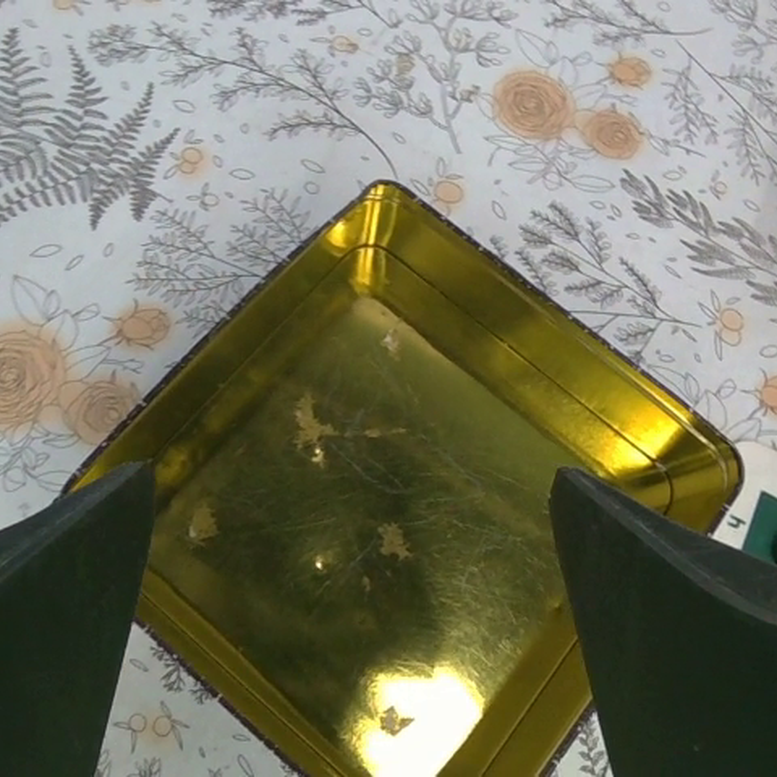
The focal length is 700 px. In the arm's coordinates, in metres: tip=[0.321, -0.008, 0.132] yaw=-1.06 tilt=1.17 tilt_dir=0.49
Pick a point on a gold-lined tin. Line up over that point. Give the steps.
Gold-lined tin: pixel (360, 429)
Spot straight below the gripper: (338, 539)
Gap right in the image ≈ 0.008 m
Gap up in the image ≈ 0.043 m
Image right, in the arm's axes = (cos(yaw), sin(yaw)) = (cos(-1.06), sin(-1.06)) = (0.489, -0.872)
Image up, in the arm's axes = (-sin(yaw), cos(yaw)) = (0.872, 0.489)
Move = gap right · image right + gap up · image up = 0.008 · (0.489, -0.872) + 0.043 · (0.872, 0.489) = (0.041, 0.014) m
New position = tip + move = (0.321, -0.008) + (0.041, 0.014) = (0.362, 0.006) m
Length of the move = √(0.041² + 0.014²) = 0.043 m
Lined up to begin with (within 0.02 m)? 0.043 ≥ 0.02, so no
